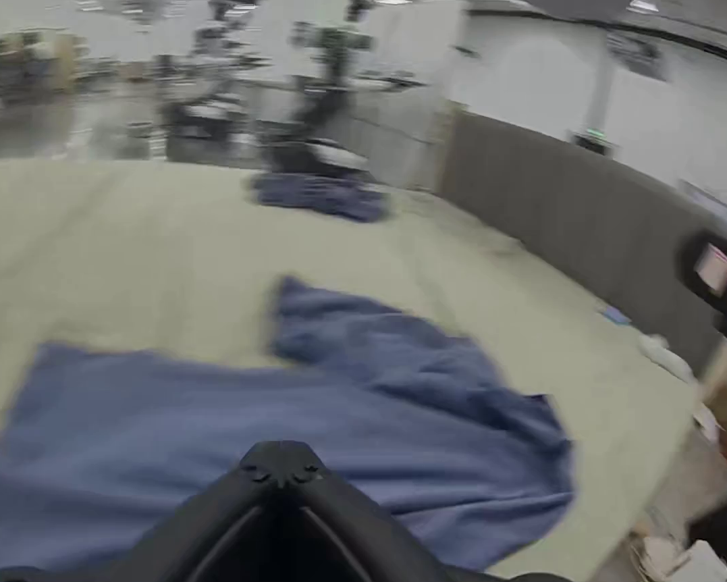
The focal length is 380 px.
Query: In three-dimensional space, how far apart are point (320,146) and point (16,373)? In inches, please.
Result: Roughly 107.2 in.
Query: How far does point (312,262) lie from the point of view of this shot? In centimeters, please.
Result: Roughly 60.2 cm.
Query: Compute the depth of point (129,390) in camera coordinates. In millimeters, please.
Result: Roughly 262 mm.
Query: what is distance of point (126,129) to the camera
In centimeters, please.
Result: Roughly 342.2 cm.
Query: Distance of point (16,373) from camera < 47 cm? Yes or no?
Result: Yes.
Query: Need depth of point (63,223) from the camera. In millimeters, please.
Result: Roughly 463 mm.
